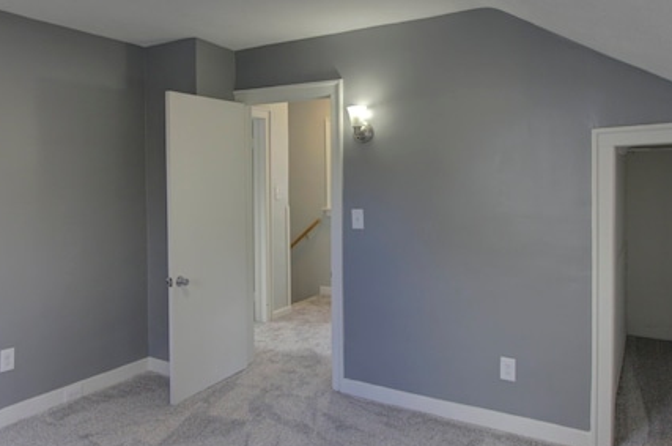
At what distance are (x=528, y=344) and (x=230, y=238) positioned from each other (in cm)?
198

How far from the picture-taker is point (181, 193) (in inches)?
126

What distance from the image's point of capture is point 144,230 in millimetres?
3762

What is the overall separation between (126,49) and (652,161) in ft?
14.2

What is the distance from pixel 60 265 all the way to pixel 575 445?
312 centimetres

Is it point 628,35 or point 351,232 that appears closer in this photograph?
point 628,35

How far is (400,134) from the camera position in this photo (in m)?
3.17

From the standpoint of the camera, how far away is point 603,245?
8.89 feet

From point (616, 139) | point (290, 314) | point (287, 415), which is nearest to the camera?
point (616, 139)

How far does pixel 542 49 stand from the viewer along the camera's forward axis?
108 inches

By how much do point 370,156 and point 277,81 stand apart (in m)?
0.90

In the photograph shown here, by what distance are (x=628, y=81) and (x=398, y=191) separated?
1.30 metres

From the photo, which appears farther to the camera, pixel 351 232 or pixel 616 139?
pixel 351 232

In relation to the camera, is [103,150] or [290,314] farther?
[290,314]

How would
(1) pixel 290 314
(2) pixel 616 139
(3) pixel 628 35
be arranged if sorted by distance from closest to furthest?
(3) pixel 628 35 < (2) pixel 616 139 < (1) pixel 290 314

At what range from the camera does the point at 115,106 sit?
350cm

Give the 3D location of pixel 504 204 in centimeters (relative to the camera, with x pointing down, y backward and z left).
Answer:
(-11, -292, -92)

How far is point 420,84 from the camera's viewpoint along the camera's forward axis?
310 cm

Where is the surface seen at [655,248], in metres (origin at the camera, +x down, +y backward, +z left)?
(0.20, -4.65, -2.71)

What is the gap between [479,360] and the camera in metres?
3.06

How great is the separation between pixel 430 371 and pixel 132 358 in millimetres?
2093

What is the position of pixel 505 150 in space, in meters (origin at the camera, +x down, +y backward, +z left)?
(-0.40, -2.90, -0.92)

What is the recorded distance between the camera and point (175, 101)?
121 inches
